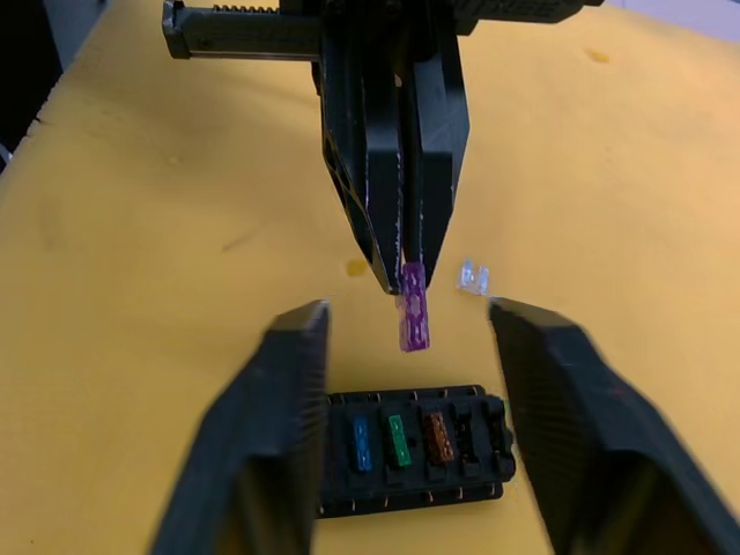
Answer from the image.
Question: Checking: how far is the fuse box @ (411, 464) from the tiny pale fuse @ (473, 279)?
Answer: The straight-line distance between the fuse box @ (411, 464) and the tiny pale fuse @ (473, 279) is 4.2 inches.

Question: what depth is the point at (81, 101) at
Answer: The camera is separated from the point at (81, 101) by 9.9 inches.

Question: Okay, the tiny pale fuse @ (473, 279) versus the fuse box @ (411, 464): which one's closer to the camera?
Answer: Between the tiny pale fuse @ (473, 279) and the fuse box @ (411, 464), the one that comes first in depth is the fuse box.

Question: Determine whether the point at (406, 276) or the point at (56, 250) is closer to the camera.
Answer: Weighing the point at (406, 276) against the point at (56, 250) for camera distance, the nearer is the point at (406, 276).

